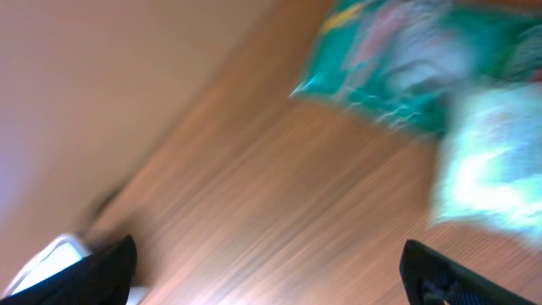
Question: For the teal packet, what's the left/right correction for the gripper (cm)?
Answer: 13.9 right

